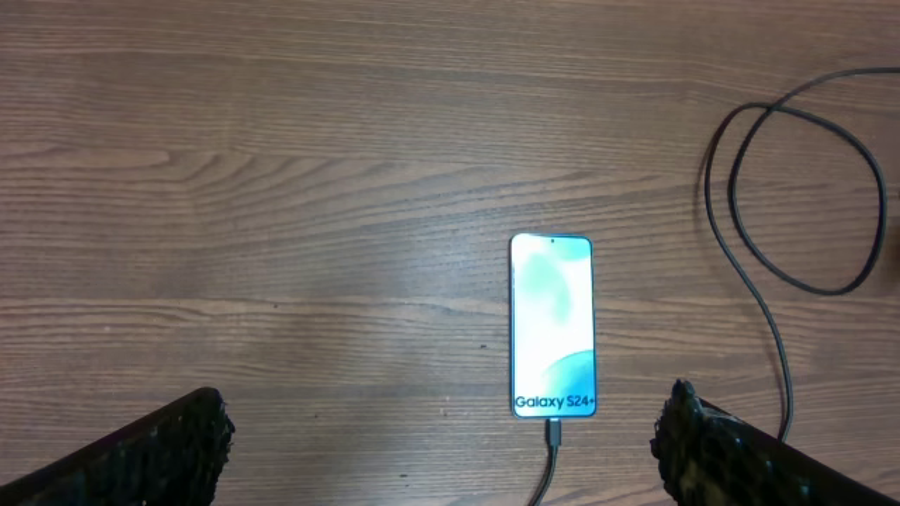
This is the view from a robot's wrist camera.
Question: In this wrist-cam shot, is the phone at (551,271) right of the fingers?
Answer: yes

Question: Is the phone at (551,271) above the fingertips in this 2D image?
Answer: yes

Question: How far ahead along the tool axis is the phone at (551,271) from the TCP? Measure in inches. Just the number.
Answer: 11.4

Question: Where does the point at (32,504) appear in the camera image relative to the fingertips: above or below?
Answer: below

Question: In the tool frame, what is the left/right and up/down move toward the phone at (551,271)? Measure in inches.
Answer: right: 3.5 / down: 4.8

